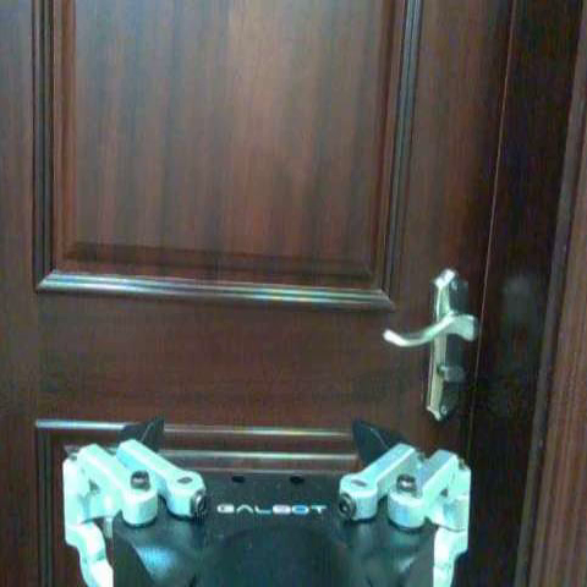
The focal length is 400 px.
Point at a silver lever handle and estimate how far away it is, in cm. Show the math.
Position in the image: (462, 324)
Endpoints: (383, 334), (479, 324)
Span in pixels = sqrt((479 - 383)**2 + (334 - 324)**2) = 97 px
True span ~ 11.5 cm
Distance from the camera = focal length * true span / span in pixels = 400 * 11.5 / 97 = 47.4 cm
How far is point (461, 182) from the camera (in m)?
0.465
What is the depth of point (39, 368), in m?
0.442
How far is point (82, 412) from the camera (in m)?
0.454
